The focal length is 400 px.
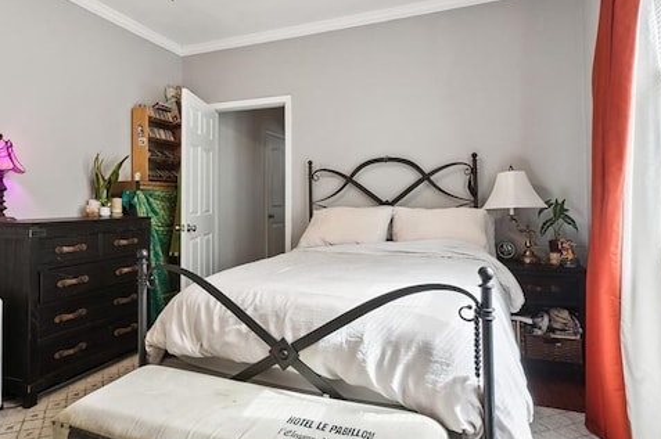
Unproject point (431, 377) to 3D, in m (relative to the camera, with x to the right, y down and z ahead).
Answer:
(0.30, 0.48, 1.25)

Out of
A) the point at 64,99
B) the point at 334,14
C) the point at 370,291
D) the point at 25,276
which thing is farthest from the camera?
the point at 334,14

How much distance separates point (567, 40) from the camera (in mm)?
3129

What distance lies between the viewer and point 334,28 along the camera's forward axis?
11.9ft

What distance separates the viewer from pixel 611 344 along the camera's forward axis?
6.29 ft

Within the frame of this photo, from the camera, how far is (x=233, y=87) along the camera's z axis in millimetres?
3987

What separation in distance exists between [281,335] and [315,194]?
2.33 metres

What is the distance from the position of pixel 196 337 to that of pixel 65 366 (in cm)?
144

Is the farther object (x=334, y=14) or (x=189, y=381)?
(x=334, y=14)

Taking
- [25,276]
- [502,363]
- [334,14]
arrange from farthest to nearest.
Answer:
[334,14]
[25,276]
[502,363]

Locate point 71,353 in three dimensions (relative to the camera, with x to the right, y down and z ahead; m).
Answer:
(-1.67, 0.86, 2.46)

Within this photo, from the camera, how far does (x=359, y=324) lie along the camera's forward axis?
140 centimetres

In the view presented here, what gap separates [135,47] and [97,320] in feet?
8.09

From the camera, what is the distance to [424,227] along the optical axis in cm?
300

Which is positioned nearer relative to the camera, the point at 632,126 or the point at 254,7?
the point at 632,126

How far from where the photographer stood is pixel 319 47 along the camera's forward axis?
3710mm

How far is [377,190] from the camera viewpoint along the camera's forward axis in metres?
3.55

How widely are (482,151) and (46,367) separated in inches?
134

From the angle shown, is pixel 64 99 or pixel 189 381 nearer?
pixel 189 381

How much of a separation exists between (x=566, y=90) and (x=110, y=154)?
3671 millimetres

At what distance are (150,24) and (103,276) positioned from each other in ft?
7.73

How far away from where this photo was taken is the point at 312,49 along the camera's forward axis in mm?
3730

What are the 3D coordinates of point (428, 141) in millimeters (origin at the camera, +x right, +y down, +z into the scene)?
(813, -653, 3428)
